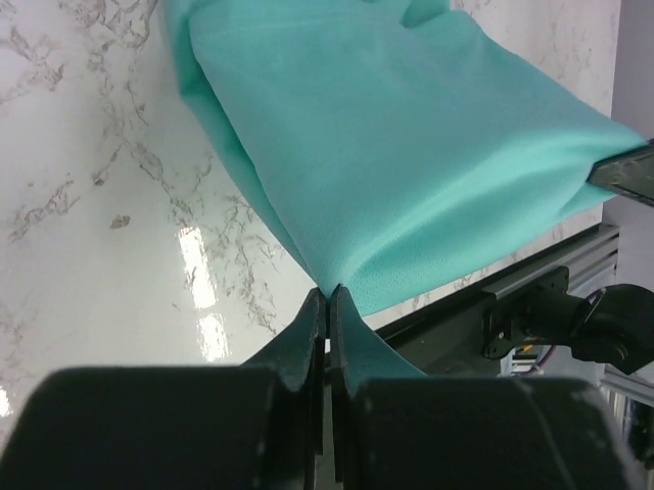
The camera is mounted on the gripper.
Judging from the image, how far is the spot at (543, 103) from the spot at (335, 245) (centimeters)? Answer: Just about 16.6cm.
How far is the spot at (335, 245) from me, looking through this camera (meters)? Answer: Looks like 0.147m.
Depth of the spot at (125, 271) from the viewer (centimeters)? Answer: Its depth is about 23.2cm.
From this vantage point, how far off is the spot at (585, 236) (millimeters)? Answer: Estimated at 627mm.
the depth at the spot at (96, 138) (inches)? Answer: About 8.4in from the camera.
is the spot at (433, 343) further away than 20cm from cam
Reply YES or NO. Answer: YES.
